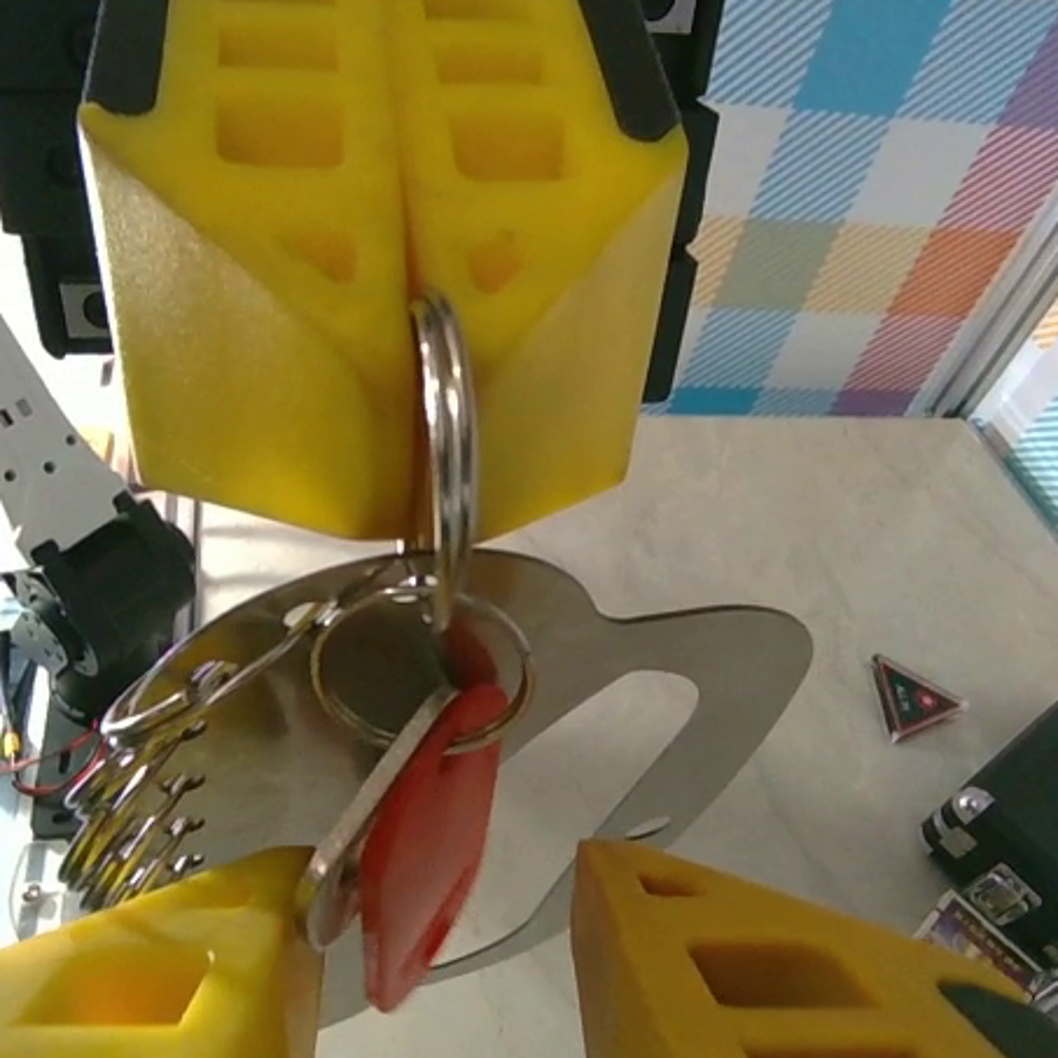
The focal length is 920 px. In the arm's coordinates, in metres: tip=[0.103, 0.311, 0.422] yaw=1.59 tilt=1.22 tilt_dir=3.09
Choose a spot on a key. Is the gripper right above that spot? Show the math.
Key: pixel (353, 853)
Going straight down, the gripper lands: below the picture
Error right in the picture ≈ -0.010 m
Error up in the picture ≈ 0.001 m
Picture right, in the arm's axes = (cos(yaw), sin(yaw)) = (cos(1.59), sin(1.59)) = (-0.019, 1.000)
Picture up, in the arm's axes = (-sin(yaw), cos(yaw)) = (-1.000, -0.019)
Move = error right · picture right + error up · picture up = -0.010 · (-0.019, 1.000) + 0.001 · (-1.000, -0.019) = (-0.001, -0.010) m
New position = tip + move = (0.103, 0.311) + (-0.001, -0.010) = (0.102, 0.301) m
Length of the move = √((-0.001)² + (-0.010)²) = 0.010 m
Lined up (within 0.02 m)? 0.010 < 0.02, so yes
